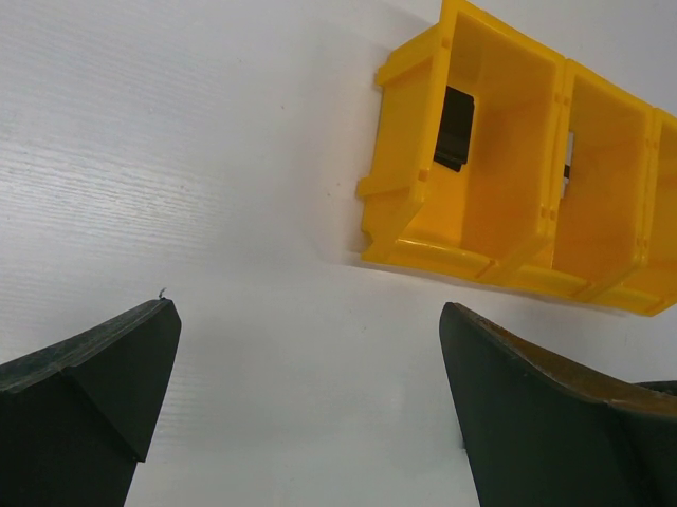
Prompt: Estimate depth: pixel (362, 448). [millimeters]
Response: About 356 millimeters

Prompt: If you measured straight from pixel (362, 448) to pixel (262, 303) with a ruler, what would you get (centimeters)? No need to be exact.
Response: About 14 centimeters

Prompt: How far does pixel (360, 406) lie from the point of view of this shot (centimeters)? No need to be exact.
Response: About 35 centimeters

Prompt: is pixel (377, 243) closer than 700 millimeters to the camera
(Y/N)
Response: Y

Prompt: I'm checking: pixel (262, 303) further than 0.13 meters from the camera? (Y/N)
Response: Y

